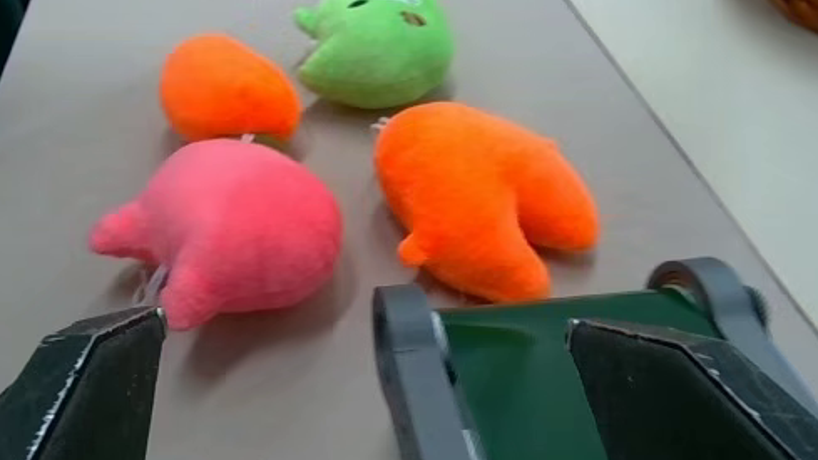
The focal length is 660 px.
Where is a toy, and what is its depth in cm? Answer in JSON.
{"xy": [479, 189], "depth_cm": 28.2}
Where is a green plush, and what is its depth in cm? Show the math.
Location: (383, 52)
Opposite edges: (314, 49), (451, 37)
Span in the image = sqrt((451 - 314)^2 + (49 - 37)^2) = 138 px
Real span ≈ 8.0 cm
Distance = focal length * real span / span in the image = 660 * 8.0 / 138 = 38.3 cm
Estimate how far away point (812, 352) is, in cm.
29.2
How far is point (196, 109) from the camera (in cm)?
32.8
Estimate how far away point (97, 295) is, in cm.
30.2
